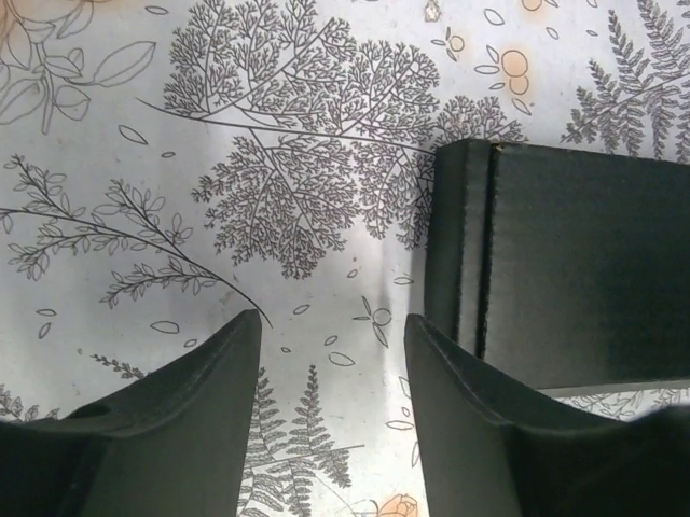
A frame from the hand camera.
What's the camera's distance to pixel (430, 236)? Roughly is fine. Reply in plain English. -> Measured from the camera, pixel (430, 236) is 16 cm away.
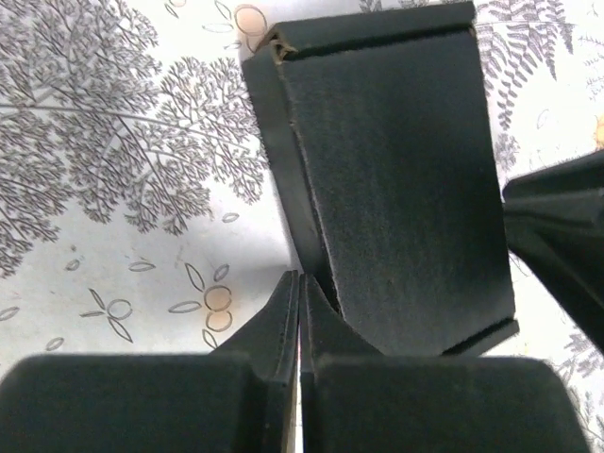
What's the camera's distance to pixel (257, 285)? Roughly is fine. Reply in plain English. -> Measured from the camera, pixel (257, 285) is 15 cm away.
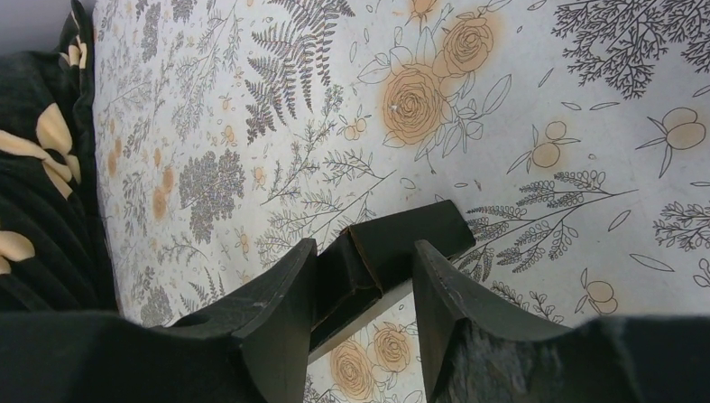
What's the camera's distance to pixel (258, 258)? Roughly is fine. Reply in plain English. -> Measured from the camera, pixel (258, 258) is 32 cm away.
